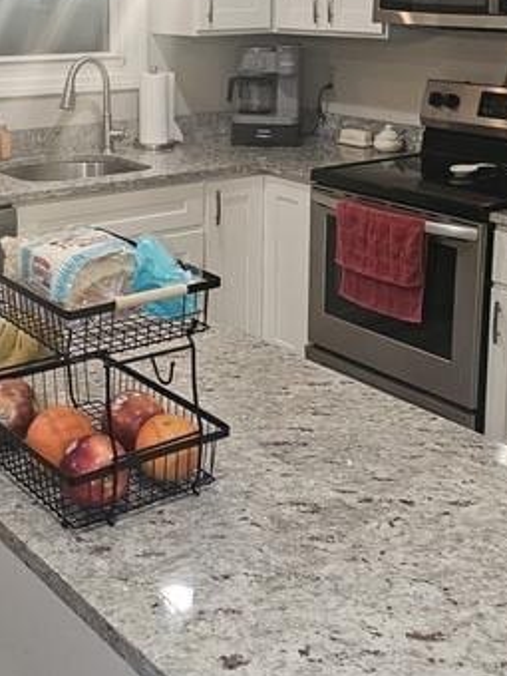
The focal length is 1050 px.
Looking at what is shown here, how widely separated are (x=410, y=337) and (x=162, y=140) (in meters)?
1.45

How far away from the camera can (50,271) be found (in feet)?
5.10

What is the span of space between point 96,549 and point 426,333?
2.31 m

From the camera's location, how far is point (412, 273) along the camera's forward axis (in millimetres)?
3476

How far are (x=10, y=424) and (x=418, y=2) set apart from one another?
256cm

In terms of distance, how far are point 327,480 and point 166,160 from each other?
9.09ft

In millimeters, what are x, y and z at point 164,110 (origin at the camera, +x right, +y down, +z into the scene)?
(-377, -958, 4329)

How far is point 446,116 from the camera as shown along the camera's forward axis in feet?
12.9

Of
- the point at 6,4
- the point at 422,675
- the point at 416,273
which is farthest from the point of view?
the point at 6,4

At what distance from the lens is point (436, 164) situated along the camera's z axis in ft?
12.8

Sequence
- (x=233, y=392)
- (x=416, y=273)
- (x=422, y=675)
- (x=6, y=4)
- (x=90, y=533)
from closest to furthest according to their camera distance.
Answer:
(x=422, y=675) < (x=90, y=533) < (x=233, y=392) < (x=416, y=273) < (x=6, y=4)

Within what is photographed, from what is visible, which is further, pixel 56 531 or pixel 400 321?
pixel 400 321

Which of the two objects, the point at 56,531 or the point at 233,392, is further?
the point at 233,392

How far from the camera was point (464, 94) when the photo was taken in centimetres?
388

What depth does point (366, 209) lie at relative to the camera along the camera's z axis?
3.59 metres

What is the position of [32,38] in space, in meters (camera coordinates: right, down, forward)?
(-0.91, -1.23, 4.19)

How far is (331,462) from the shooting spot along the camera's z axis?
5.49ft

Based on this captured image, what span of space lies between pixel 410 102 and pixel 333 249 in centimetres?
88

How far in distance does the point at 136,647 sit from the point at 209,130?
12.2 ft

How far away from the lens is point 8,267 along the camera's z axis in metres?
1.69

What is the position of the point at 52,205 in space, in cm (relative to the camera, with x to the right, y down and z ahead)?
(-70, -46, 360)

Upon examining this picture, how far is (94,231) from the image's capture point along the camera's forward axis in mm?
1694

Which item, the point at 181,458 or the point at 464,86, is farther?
the point at 464,86
